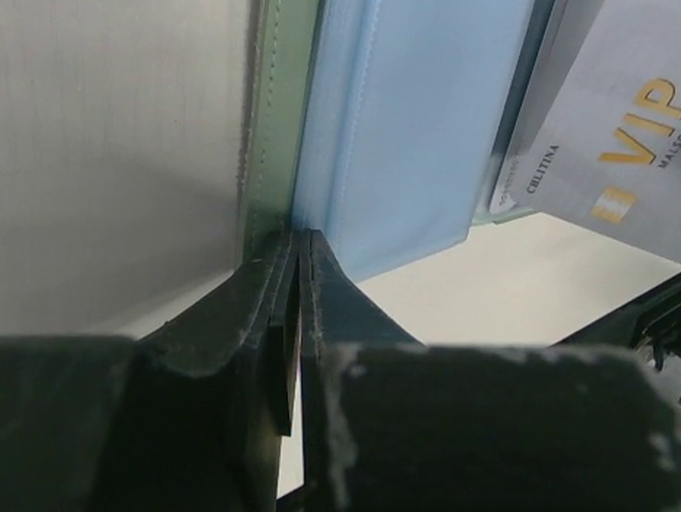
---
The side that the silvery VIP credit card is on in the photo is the right.
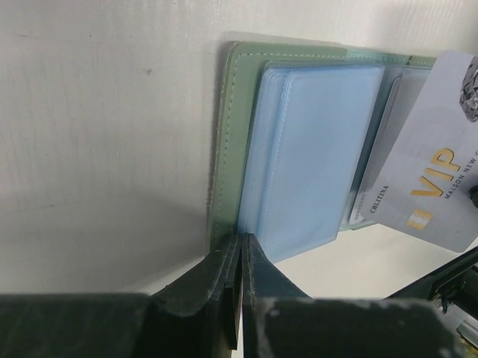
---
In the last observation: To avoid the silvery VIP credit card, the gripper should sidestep left.
